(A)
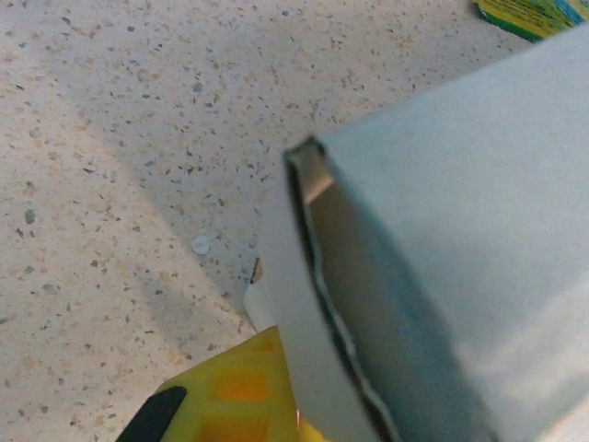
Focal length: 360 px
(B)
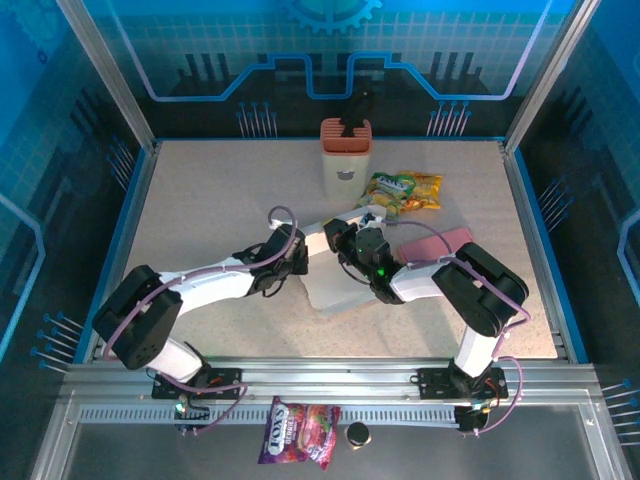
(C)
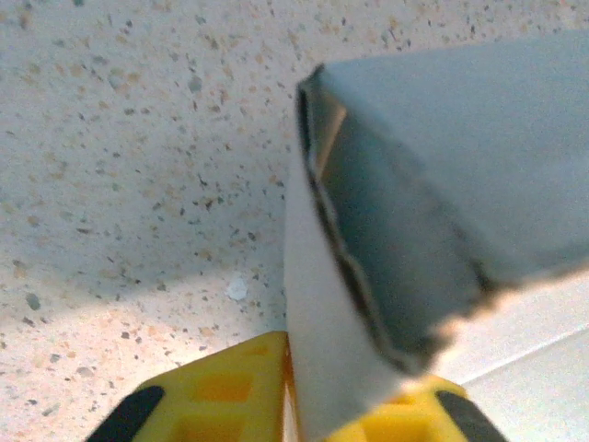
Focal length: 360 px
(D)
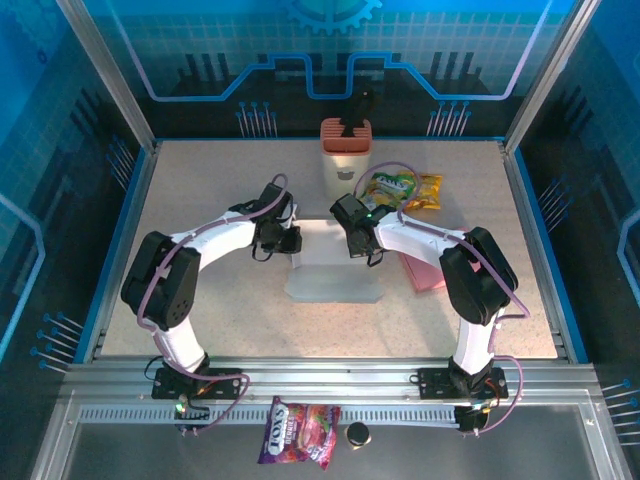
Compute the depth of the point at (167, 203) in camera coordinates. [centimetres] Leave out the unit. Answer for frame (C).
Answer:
11.9
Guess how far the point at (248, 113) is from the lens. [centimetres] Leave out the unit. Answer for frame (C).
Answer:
12.3
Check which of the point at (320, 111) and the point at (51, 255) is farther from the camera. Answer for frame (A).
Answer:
point at (320, 111)
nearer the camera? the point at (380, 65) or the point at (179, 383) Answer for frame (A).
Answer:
point at (179, 383)
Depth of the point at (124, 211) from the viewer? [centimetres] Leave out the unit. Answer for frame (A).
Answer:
14.3
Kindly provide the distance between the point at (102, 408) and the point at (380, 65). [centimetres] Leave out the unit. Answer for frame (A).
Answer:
19.8
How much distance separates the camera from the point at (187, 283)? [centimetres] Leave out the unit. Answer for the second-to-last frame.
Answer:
12.4
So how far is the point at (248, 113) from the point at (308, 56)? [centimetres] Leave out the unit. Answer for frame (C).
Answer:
3.0
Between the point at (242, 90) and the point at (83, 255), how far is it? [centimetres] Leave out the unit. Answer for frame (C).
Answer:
7.5
